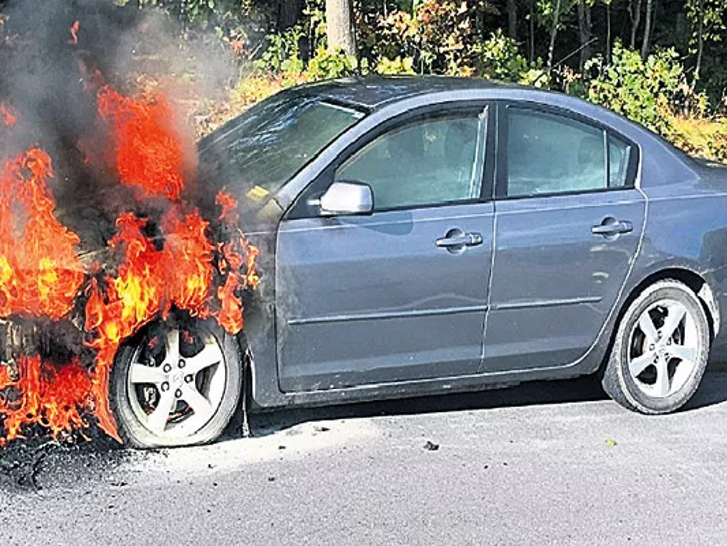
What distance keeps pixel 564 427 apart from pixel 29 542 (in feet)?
9.37

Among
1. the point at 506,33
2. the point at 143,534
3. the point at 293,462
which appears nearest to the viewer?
the point at 143,534

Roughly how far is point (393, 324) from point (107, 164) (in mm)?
1691

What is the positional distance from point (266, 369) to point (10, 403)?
49.5 inches

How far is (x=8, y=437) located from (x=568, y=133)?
3.22m

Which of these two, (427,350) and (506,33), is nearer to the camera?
(427,350)

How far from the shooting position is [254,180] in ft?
19.0

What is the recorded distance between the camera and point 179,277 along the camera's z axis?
534 cm

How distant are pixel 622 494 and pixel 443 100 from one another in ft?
6.97

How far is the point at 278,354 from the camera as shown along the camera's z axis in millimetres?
5524

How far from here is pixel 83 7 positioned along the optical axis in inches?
291

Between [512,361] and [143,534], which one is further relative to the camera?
[512,361]

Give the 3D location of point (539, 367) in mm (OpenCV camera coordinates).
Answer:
(930, 501, 6115)

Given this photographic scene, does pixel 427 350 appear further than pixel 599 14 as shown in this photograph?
No

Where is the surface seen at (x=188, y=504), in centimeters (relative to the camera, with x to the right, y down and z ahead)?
(-75, 99, 495)

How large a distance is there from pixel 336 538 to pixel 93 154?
248cm

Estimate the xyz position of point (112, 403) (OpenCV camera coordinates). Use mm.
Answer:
(-1172, 608, 5383)

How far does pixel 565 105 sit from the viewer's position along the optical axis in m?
6.12

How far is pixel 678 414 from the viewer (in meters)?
6.42

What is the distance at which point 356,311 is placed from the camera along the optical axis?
5.57 m

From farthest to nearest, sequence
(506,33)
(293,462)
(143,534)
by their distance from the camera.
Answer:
(506,33)
(293,462)
(143,534)

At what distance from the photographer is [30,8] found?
7128 millimetres

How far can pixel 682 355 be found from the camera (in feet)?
21.0
